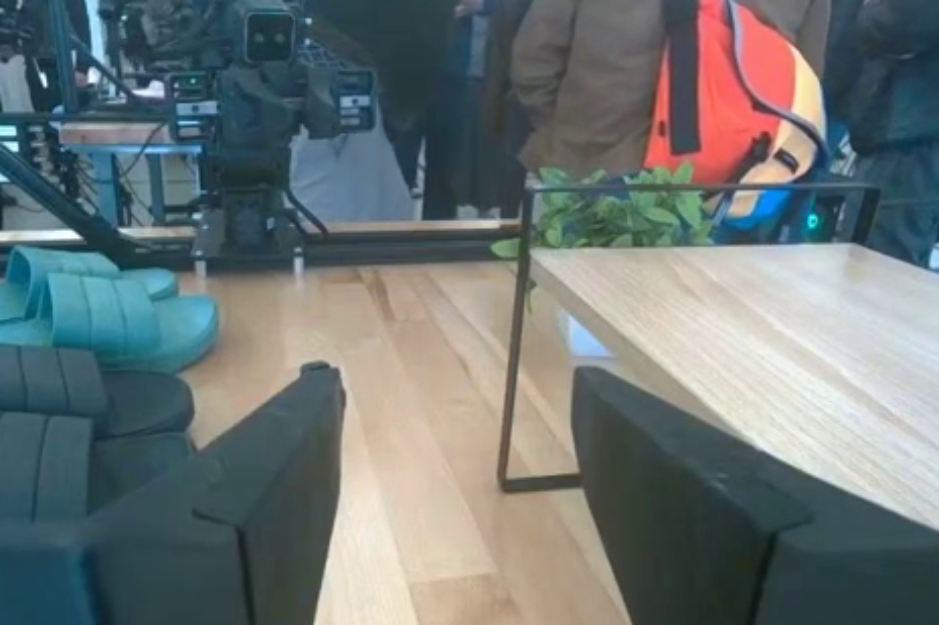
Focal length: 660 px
- With the wrist camera held in place, toward which side should the wide strap at pixel <41, 379> be moved to centre it horizontally in the image?
- Right.
- Which sideways direction, as seen in the image, moves the gripper toward the black strap at pixel <5, 476>?
- Left.
- Compared with the wide strap at pixel <41, 379>, is the black strap at pixel <5, 476> down or up in the picture?
- Down.
